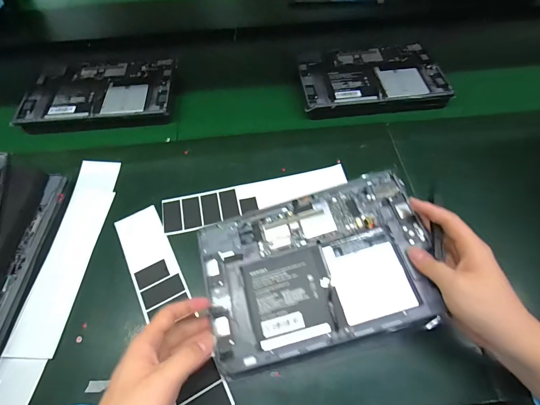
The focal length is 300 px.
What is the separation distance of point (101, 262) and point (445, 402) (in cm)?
42.3

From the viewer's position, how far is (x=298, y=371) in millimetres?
325

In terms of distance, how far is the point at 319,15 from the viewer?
73.8 cm

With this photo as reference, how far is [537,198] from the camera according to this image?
1.505ft

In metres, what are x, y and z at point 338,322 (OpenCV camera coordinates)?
(0.071, 0.124, 0.310)

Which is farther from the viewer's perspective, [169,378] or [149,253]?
[149,253]

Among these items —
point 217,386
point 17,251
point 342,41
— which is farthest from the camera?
point 342,41

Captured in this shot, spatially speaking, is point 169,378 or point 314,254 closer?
point 169,378

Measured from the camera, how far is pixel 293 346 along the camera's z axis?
306mm

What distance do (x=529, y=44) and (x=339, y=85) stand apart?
597 mm

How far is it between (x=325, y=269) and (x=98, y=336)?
0.888 feet

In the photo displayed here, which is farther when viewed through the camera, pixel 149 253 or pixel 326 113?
pixel 326 113

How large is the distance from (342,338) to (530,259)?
378 millimetres

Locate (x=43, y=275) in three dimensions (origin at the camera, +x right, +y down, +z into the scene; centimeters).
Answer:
(-30.5, 9.8, 40.6)

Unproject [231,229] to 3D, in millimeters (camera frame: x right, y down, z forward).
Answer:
(-48, 34, 375)

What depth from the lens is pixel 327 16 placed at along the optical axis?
73.2 cm

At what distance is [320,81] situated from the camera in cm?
53.7

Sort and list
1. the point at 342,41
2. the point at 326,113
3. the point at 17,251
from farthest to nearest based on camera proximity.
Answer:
the point at 342,41 > the point at 326,113 > the point at 17,251

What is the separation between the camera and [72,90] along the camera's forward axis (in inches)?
21.38

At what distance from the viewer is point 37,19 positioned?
2.674 feet

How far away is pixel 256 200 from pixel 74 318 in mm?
265

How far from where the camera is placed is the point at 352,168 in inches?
17.82

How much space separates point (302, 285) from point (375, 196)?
0.455ft
